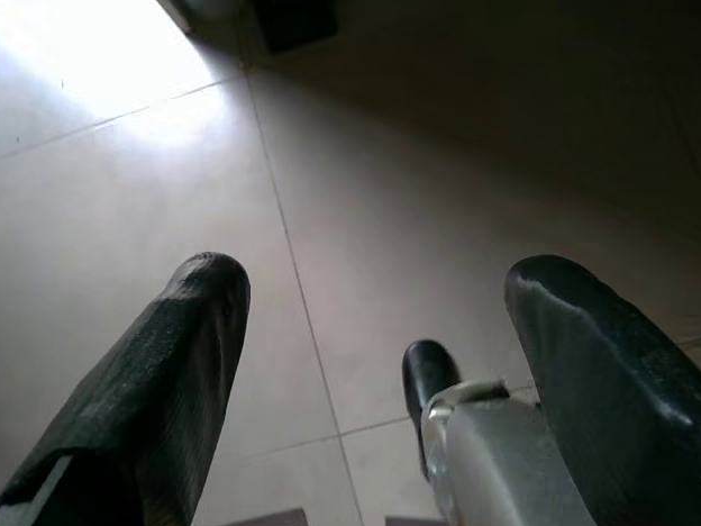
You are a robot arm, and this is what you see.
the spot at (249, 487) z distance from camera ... 62cm
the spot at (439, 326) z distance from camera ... 63cm
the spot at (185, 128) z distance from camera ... 71cm
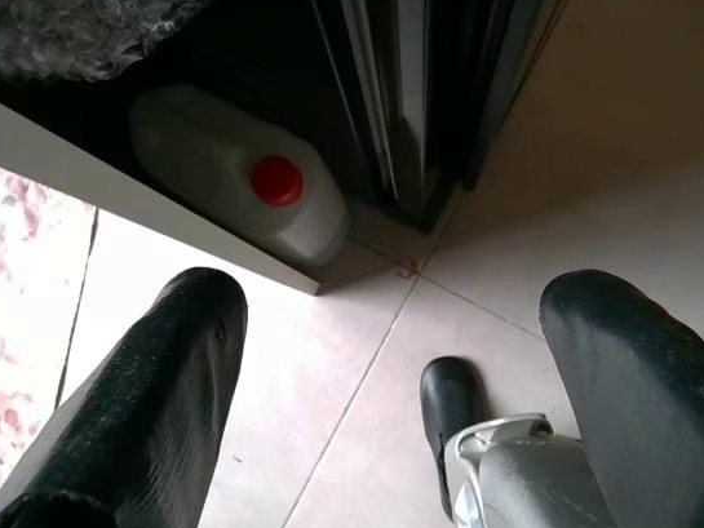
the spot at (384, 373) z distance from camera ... 65cm
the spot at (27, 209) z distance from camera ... 77cm
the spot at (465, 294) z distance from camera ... 65cm
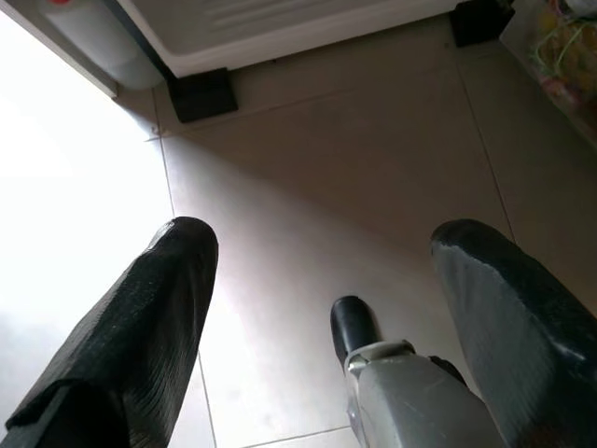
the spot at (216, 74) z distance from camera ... 70cm
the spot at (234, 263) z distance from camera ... 68cm
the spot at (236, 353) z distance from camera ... 66cm
